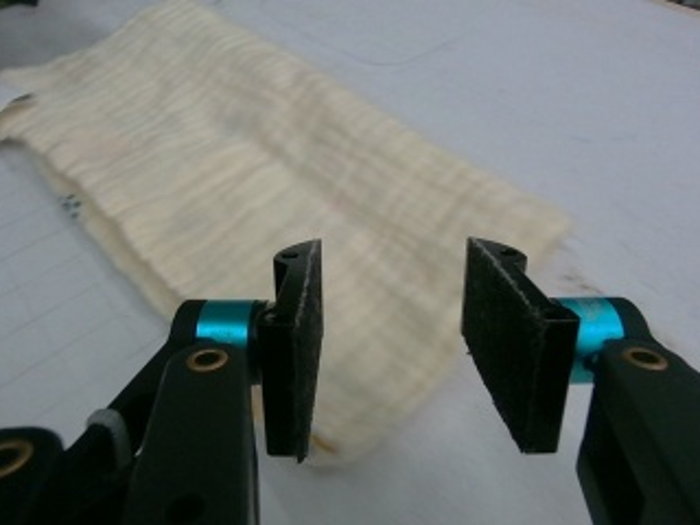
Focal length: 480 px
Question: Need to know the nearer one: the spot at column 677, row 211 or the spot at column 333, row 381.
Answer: the spot at column 333, row 381

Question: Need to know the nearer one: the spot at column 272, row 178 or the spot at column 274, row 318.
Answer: the spot at column 274, row 318

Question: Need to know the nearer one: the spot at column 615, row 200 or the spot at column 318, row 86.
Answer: the spot at column 615, row 200

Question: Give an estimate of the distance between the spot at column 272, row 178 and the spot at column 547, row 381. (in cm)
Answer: 18.1 centimetres

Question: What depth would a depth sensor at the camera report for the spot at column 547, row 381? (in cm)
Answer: 7.3 centimetres

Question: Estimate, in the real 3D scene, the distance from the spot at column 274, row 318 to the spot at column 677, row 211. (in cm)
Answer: 21.9 centimetres

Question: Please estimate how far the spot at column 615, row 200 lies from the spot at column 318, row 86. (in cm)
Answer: 17.2 centimetres

